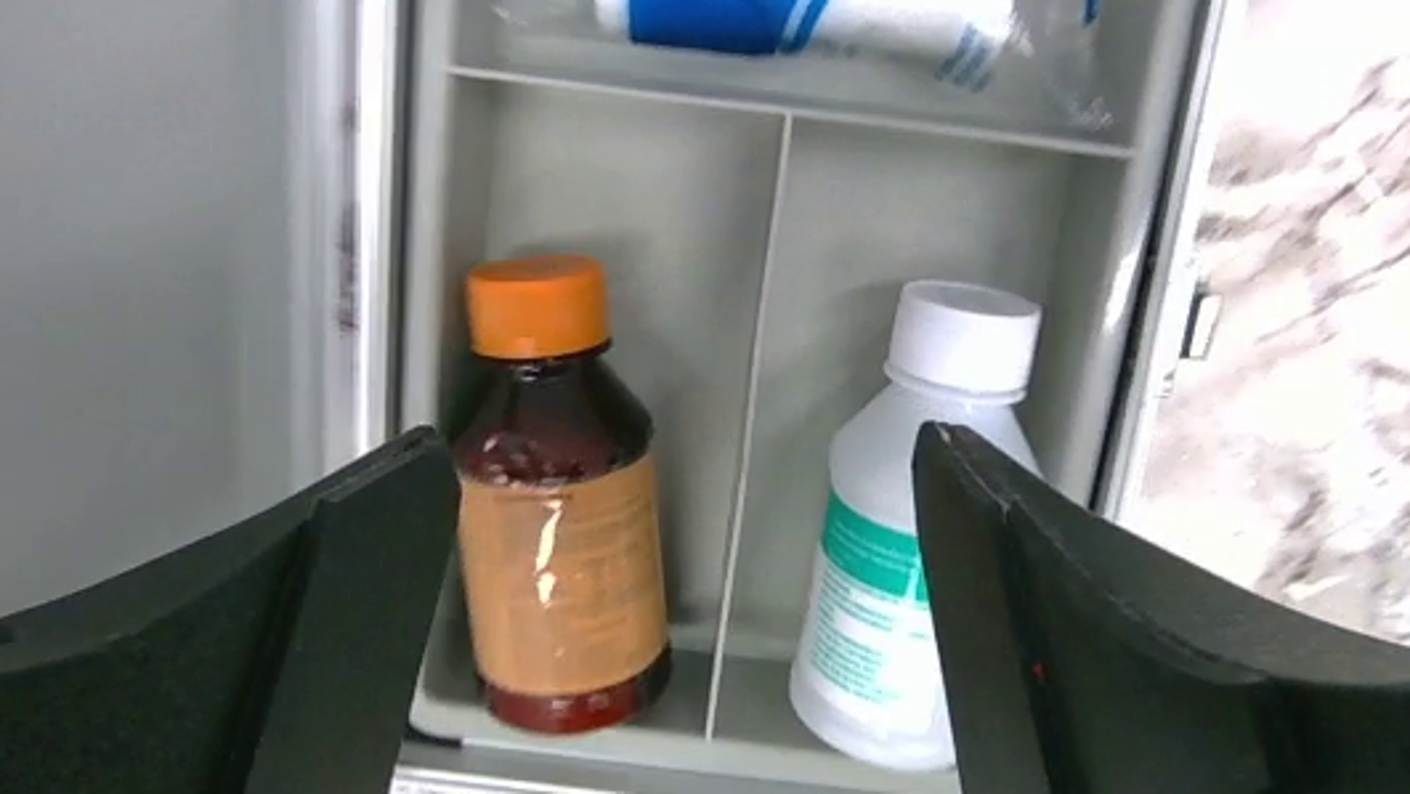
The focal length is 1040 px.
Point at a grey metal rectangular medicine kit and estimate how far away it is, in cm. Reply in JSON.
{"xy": [750, 181], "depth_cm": 23.2}
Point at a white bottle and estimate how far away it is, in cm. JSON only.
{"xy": [866, 689], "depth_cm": 21.1}
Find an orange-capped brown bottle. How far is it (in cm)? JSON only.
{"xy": [553, 447], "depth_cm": 20.7}
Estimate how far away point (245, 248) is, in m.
0.220
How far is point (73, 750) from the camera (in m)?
0.062
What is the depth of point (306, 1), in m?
0.191
